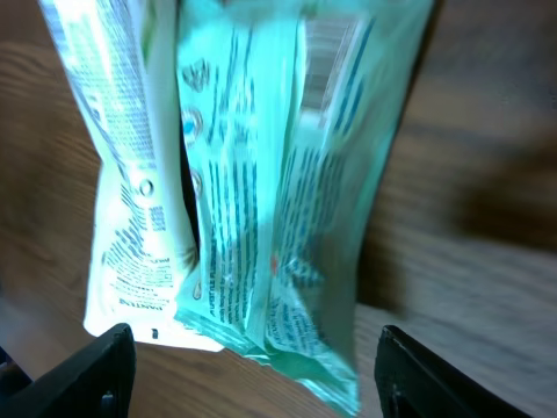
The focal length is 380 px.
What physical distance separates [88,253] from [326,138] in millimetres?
220

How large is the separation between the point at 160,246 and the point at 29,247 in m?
0.25

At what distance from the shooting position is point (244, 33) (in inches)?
4.08

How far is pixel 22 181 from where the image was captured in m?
0.28

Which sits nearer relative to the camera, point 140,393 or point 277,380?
point 277,380

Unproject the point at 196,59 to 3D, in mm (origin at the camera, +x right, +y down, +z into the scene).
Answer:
(-25, -46, 114)

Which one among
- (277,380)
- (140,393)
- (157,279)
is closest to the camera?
(157,279)

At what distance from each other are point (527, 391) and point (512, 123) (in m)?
0.08

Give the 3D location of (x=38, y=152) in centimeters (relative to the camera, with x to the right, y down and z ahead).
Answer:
(-16.5, -3.9, 24.7)

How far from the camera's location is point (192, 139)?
120mm

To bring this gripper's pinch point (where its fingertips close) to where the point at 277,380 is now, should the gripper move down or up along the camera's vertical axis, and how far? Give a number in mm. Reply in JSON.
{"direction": "down", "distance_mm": 49}

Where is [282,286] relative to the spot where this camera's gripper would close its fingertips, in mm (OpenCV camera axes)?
(7, -12, 17)

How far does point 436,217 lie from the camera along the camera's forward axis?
11.6cm

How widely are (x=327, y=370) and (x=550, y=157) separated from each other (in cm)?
8.5

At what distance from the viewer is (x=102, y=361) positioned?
73 millimetres

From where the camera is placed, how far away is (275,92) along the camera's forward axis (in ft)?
0.33

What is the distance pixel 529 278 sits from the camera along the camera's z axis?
0.352 ft

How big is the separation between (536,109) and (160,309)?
155 mm

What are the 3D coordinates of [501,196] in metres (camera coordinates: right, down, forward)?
(0.060, -0.003, 0.104)

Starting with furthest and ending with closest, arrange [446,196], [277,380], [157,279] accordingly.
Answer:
[277,380] → [157,279] → [446,196]

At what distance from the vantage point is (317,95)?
9.4 centimetres

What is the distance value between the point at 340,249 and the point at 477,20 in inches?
2.70

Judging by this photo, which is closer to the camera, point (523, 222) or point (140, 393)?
point (523, 222)

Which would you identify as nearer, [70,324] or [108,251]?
[108,251]

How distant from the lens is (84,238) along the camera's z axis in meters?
0.25

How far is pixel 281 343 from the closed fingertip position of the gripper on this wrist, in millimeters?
30

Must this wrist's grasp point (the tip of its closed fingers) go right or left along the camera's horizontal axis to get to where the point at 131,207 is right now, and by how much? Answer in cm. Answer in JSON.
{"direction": "left", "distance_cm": 5.1}
